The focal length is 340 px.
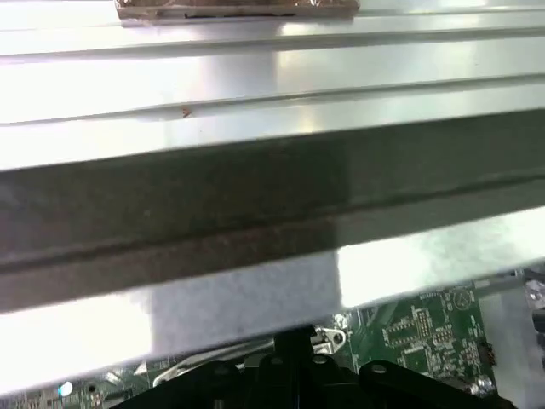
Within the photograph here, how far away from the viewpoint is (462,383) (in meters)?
0.191

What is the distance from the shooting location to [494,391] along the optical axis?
20.4 cm

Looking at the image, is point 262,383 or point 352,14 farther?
point 352,14

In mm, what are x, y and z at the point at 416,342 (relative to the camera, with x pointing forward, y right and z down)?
(197, 86, 78)

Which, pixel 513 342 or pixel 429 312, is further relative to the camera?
pixel 513 342

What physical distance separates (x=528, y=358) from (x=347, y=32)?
0.252m

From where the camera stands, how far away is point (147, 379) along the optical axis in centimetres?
16.5

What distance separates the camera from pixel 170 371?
0.549 feet

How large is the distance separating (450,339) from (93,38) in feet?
0.913

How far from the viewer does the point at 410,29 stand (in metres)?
0.239

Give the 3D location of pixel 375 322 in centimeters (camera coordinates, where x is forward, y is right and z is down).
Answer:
(19.2, 6.0, 6.5)

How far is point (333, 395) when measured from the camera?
8.9 centimetres

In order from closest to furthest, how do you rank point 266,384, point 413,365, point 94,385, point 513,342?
1. point 266,384
2. point 94,385
3. point 413,365
4. point 513,342

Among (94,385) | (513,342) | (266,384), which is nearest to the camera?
(266,384)

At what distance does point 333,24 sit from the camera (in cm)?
22.8

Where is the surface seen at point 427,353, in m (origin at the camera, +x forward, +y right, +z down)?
(0.197, 0.093, 0.085)

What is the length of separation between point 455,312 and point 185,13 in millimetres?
247

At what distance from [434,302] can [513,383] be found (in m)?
0.089

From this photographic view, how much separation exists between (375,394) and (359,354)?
0.088 m

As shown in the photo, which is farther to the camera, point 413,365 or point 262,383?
point 413,365

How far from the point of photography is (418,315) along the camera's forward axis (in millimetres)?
199

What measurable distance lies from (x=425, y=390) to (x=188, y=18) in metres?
0.226

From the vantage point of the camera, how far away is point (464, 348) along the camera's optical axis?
0.203m
